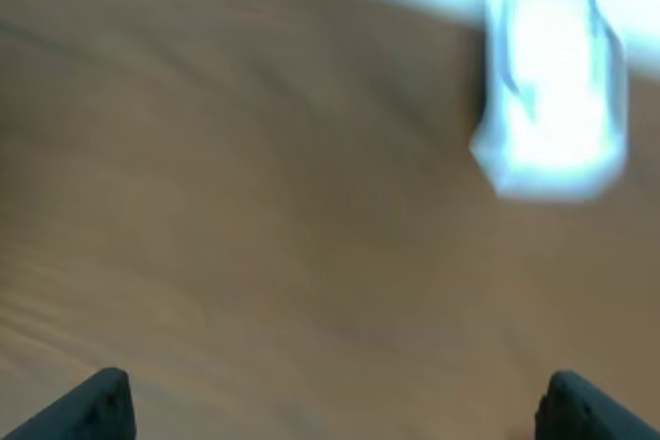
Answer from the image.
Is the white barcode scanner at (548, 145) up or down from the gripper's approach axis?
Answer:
down
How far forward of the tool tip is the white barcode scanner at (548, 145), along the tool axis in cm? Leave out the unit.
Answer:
34.2
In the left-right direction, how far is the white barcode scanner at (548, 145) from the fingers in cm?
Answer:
right: 14.9
